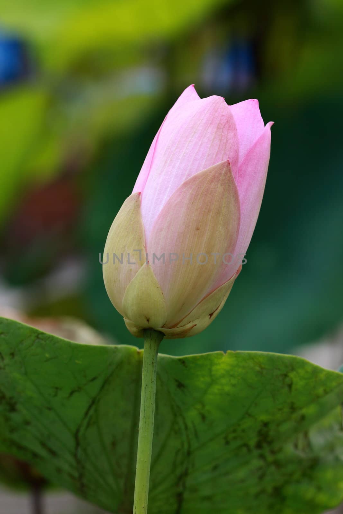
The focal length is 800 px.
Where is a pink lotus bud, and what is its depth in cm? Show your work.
Location: (189, 217)
Endpoints: (139, 336), (230, 106)
Span in the image = √((230 − 139)² + (336 − 106)²) = 247 px
True span ≈ 10.1 cm
Depth = focal length × true span ÷ span in the image = 800 × 10.1 ÷ 247 = 32.7 cm
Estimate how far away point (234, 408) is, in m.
0.389
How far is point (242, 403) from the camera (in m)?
0.386
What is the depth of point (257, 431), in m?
0.395
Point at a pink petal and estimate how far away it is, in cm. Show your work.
Location: (249, 200)
Endpoints: (213, 289), (269, 123)
Span in the image = √((269 − 213)² + (289 − 123)²) = 175 px
True span ≈ 7.3 cm
Depth = focal length × true span ÷ span in the image = 800 × 7.3 ÷ 175 = 33.4 cm
